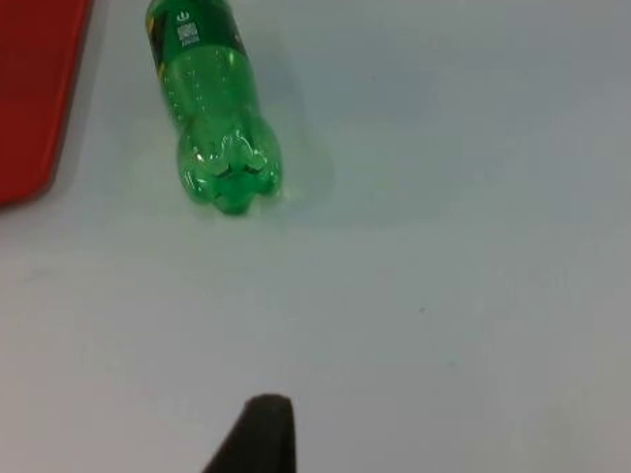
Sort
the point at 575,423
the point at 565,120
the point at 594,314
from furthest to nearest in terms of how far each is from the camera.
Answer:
1. the point at 565,120
2. the point at 594,314
3. the point at 575,423

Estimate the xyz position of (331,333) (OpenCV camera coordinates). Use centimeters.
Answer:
(0.9, 5.3, 45.1)

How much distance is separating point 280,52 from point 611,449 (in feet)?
1.157

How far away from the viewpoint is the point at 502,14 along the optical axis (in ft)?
2.049

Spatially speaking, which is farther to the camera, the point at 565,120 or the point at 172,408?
the point at 565,120

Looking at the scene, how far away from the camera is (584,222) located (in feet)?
1.626

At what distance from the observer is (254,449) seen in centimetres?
9.8

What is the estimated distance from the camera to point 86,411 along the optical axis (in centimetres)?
42.6

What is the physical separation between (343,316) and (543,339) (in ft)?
0.355

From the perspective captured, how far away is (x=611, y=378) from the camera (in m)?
0.430

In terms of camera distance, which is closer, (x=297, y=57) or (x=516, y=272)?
(x=516, y=272)

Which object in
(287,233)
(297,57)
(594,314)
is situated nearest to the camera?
(594,314)

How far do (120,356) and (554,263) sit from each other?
248 mm

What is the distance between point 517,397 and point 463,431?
0.115 ft

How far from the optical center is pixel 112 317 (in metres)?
0.462

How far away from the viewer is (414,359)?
0.440 meters

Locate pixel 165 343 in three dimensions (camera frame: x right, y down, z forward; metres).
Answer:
(-0.081, 0.058, 0.451)

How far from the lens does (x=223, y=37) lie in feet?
1.723

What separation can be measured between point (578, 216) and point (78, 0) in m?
0.405

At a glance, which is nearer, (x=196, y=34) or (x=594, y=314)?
(x=594, y=314)

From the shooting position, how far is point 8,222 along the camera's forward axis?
0.507 m

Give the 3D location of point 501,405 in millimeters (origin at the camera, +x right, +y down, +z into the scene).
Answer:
(94, 86, 422)

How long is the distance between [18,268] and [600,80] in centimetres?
40.1
